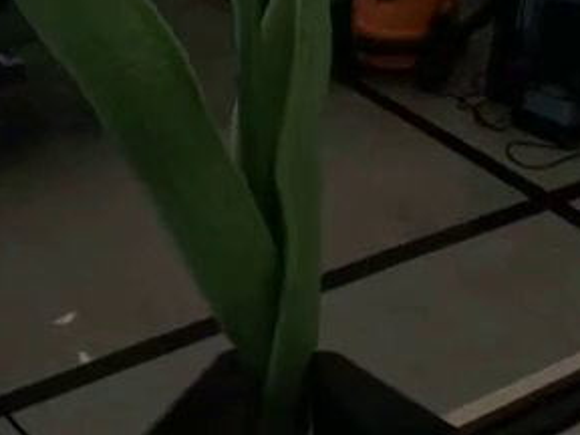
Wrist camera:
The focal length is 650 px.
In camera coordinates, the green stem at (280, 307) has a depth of 3.9 inches.
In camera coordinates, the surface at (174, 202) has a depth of 3.8 inches.
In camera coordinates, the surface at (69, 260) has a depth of 79.2 inches.
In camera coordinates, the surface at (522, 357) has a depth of 62.5 inches.
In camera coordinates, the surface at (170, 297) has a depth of 72.4 inches.
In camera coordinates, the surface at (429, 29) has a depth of 113.8 inches.
